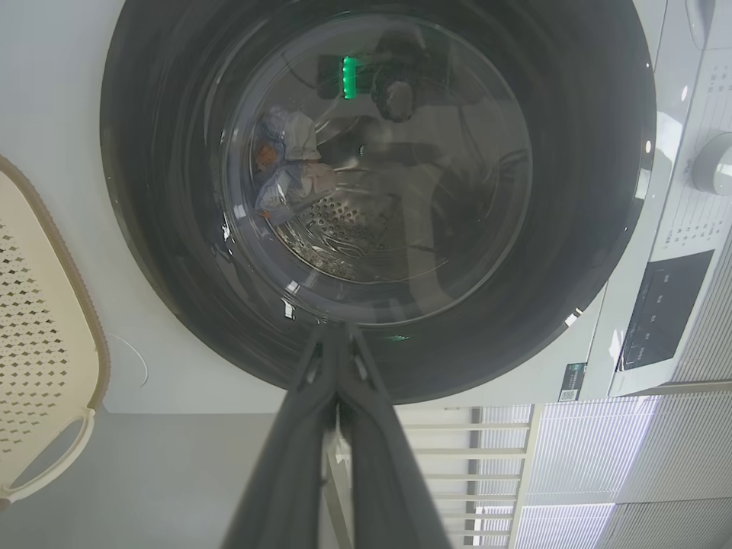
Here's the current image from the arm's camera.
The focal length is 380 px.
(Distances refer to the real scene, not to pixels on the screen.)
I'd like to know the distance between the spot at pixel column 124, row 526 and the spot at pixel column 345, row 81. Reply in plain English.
Estimated: 74.4 centimeters.
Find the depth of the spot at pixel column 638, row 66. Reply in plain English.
Somewhere near 26.9 centimeters.
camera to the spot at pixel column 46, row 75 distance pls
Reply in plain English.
It's roughly 31.7 centimeters from the lens.
